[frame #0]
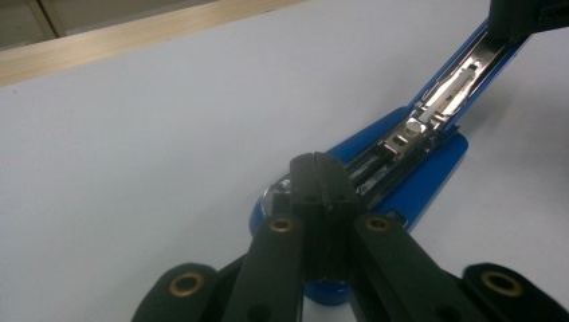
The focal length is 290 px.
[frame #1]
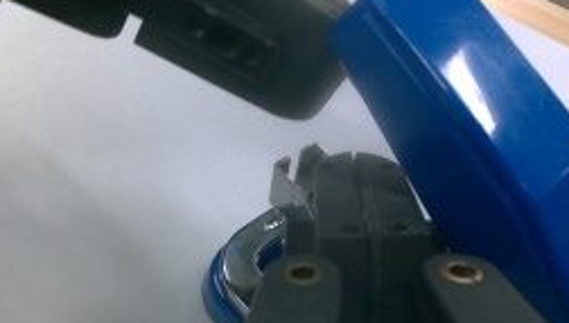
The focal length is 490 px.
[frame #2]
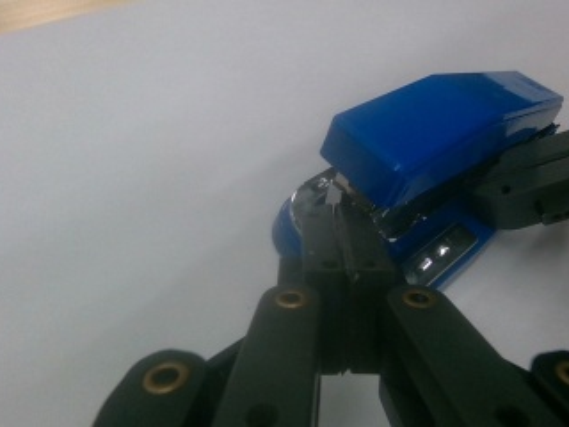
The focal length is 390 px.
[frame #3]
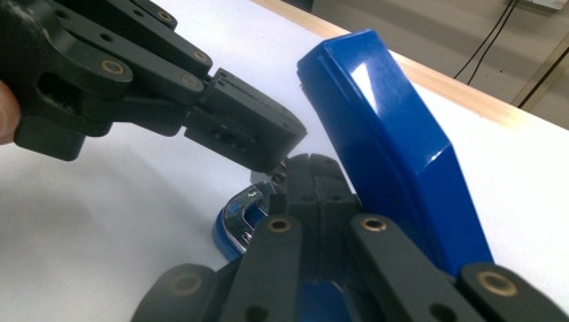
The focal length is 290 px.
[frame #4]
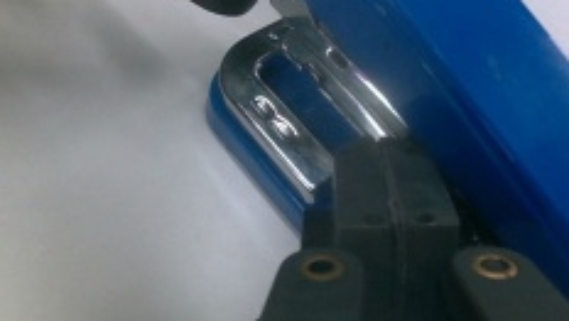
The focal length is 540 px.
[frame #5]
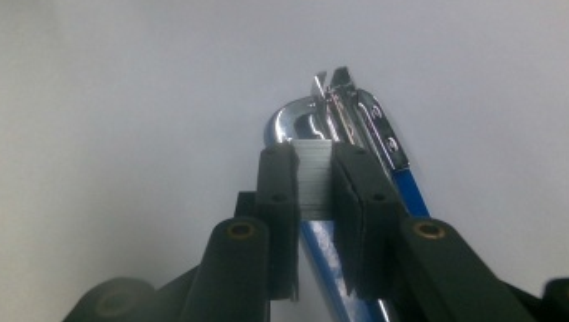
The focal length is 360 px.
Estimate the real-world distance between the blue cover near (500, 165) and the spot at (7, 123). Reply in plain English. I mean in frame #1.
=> Around 6.8 in.
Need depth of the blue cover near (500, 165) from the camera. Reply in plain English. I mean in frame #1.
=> I'd estimate 2.6 in.
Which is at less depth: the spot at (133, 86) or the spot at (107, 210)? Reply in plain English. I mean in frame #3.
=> The spot at (133, 86) is closer.
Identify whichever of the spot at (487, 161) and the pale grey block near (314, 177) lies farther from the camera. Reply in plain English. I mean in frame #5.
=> Looks like the spot at (487, 161).
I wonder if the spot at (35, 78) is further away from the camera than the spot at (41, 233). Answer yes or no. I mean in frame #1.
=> Yes.
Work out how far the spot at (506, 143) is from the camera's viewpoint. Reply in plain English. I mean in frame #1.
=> It's roughly 2.7 in from the lens.
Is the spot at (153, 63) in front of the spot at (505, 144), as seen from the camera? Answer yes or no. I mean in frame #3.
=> Yes.
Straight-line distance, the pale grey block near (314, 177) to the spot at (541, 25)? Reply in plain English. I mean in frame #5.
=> Roughly 8.1 in in a straight line.
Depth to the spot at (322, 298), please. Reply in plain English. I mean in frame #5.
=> I'd say 6.0 in.
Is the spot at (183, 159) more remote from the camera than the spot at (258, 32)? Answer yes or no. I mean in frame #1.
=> Yes.
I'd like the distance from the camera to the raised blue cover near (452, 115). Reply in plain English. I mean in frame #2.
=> The depth is 3.8 in.
